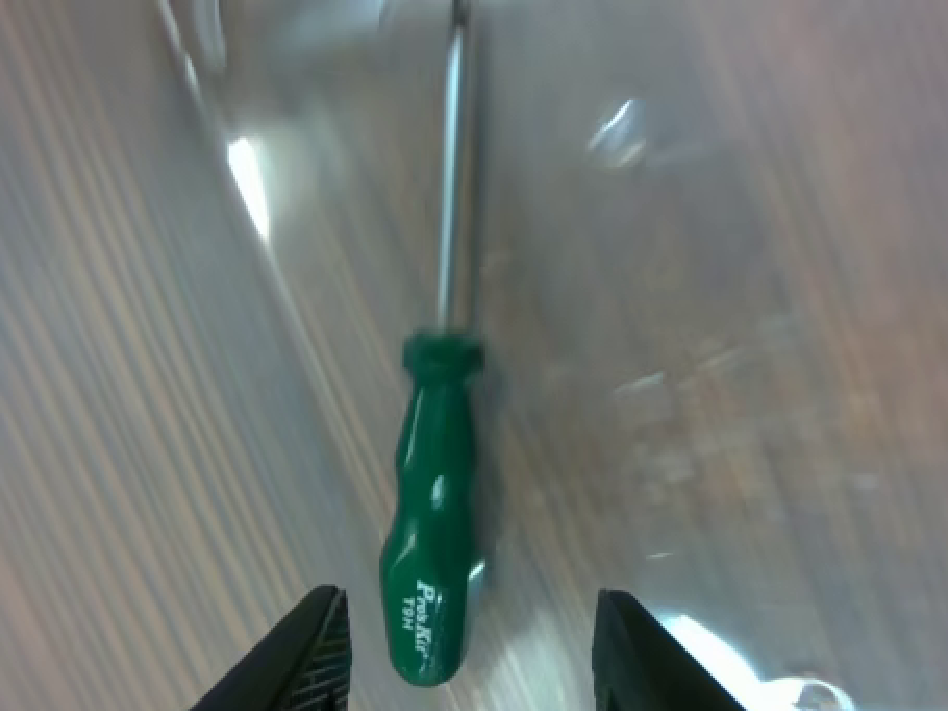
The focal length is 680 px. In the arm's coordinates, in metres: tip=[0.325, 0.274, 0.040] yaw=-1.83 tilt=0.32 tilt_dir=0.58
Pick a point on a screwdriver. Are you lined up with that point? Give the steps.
Screwdriver: pixel (430, 538)
Where the gripper would land: (531, 488)
Error right in the image ≈ -0.016 m
Error up in the image ≈ -0.004 m
Image right, in the arm's axes = (cos(yaw), sin(yaw)) = (cos(-1.83), sin(-1.83)) = (-0.256, -0.967)
Image up, in the arm's axes = (-sin(yaw), cos(yaw)) = (0.967, -0.256)
Move = error right × image right + error up × image up = -0.016 × (-0.256, -0.967) + (-0.004) × (0.967, -0.256) = (0.000, 0.016) m
Goal = tip + move = (0.325, 0.274) + (0.000, 0.016) = (0.325, 0.290) m
Distance to move = √(0.000² + 0.016²) = 0.016 m
Lined up (within 0.02 m)? 0.016 < 0.02, so yes
